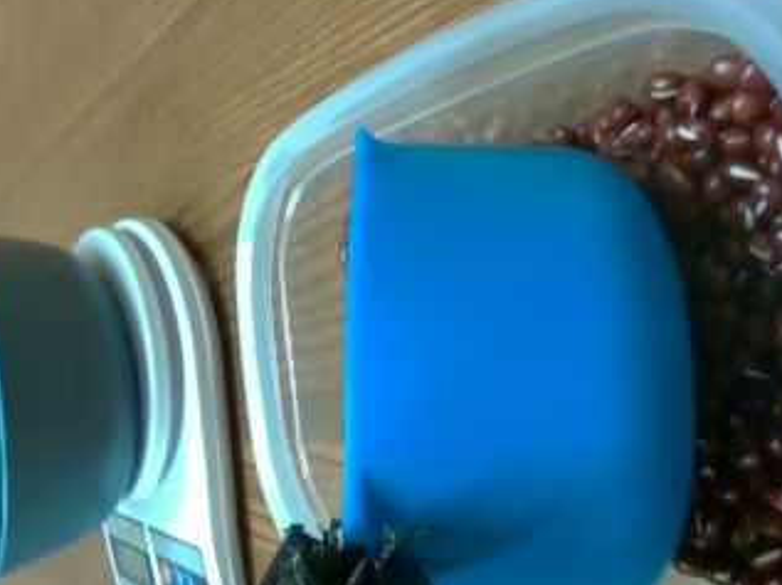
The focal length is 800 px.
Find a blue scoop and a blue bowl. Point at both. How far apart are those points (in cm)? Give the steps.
Blue scoop: pixel (519, 354), depth ≈ 11.0 cm
Blue bowl: pixel (38, 378), depth ≈ 32.7 cm
Difference across the image ≈ 15.8 cm
Depth difference = 32.7 − 11.0 = 21.7 cm
Distance = √(difference across the image² + depth difference²) = √(15.8² + 21.7²) = 26.8 cm
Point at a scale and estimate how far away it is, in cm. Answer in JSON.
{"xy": [168, 529], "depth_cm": 39.8}
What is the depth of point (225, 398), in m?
0.383
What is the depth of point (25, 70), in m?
0.653
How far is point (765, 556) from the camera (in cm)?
13.2
